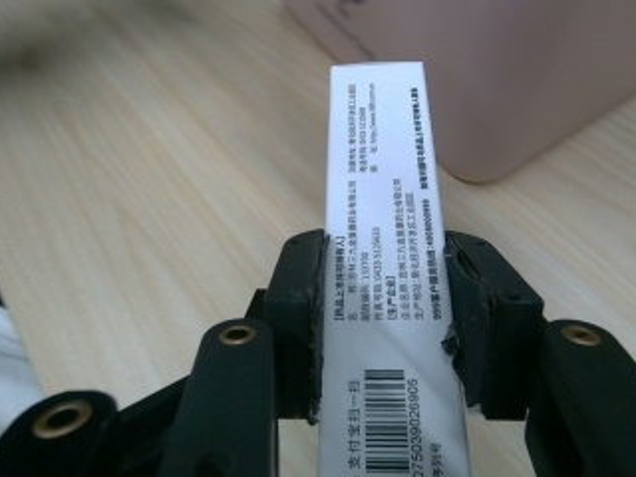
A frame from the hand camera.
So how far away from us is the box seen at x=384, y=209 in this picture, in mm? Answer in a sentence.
The z-distance from the camera to the box seen at x=384, y=209 is 104 mm.
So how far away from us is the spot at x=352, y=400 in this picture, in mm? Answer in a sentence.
The z-distance from the camera to the spot at x=352, y=400 is 81 mm.
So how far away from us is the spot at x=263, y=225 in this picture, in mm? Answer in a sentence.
The z-distance from the camera to the spot at x=263, y=225 is 219 mm.
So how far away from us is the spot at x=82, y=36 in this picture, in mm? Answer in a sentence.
The z-distance from the camera to the spot at x=82, y=36 is 313 mm.
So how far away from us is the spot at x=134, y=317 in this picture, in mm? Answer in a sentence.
The z-distance from the camera to the spot at x=134, y=317 is 205 mm.
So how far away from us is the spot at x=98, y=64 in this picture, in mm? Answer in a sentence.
The z-distance from the camera to the spot at x=98, y=64 is 296 mm.
